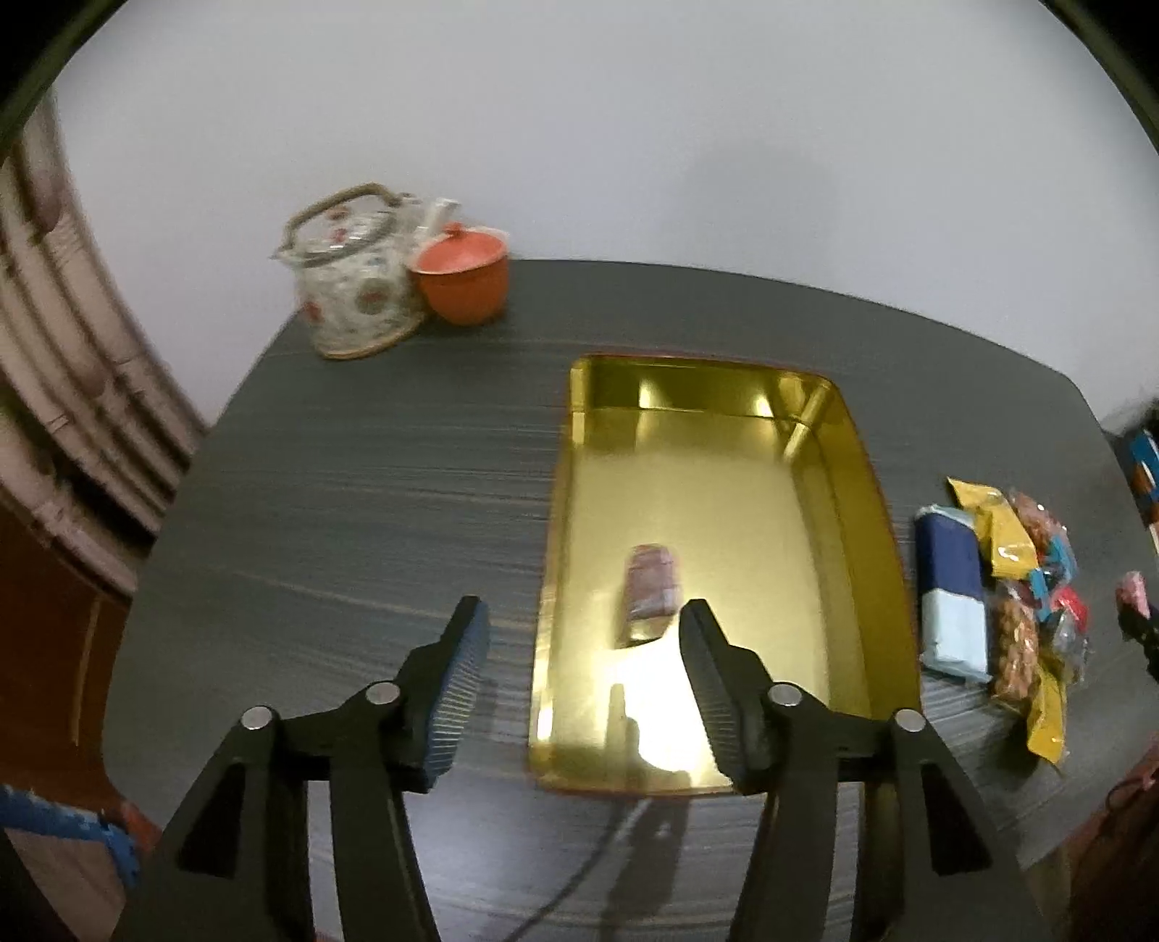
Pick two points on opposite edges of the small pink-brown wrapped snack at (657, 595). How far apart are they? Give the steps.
Actual size: about 2.4 cm
Endpoints: (622, 594), (679, 596)
Size in the image = sqrt((679 - 622)^2 + (596 - 594)^2) = 57 px
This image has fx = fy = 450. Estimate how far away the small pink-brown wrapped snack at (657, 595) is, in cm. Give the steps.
Distance from the camera = focal length * actual size / size in the image = 450 * 2.4 / 57 = 18.9 cm
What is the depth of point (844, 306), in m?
0.399
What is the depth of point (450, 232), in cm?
30.5
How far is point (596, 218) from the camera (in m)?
0.393
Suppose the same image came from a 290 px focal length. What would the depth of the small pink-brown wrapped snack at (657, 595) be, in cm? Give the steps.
Distance from the camera = focal length * actual size / size in the image = 290 * 2.4 / 57 = 12.2 cm
